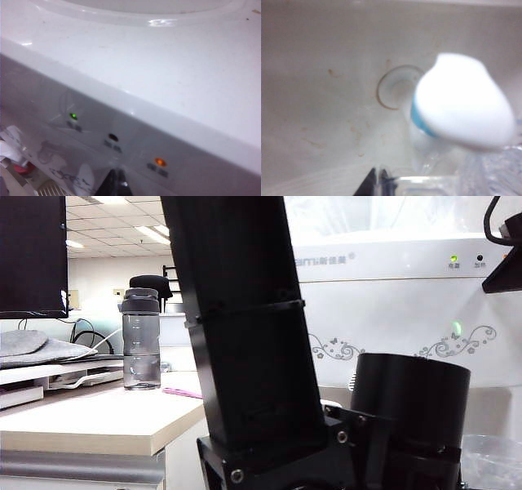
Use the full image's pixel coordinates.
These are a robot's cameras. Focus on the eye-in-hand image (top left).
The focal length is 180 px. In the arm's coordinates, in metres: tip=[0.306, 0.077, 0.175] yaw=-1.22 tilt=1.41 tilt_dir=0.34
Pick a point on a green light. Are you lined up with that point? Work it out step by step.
Green light: at (73, 116)
Going straight down, the gripper lands at: (115, 169)
Error right in the image ≈ -0.023 m
Error up in the image ≈ 0.017 m
Image right, in the arm's axes = (cos(yaw), sin(yaw)) = (cos(-1.22), sin(-1.22)) = (0.344, -0.939)
Image up, in the arm's axes = (-sin(yaw), cos(yaw)) = (0.939, 0.344)
Move = error right · image right + error up · image up = -0.023 · (0.344, -0.939) + 0.017 · (0.939, 0.344) = (0.008, 0.027) m
Target = tip + move = (0.306, 0.077) + (0.008, 0.027) = (0.314, 0.104) m
Length of the move = √(0.008² + 0.027²) = 0.028 m
Lined up (within 0.02 m)? 0.028 ≥ 0.02, so no
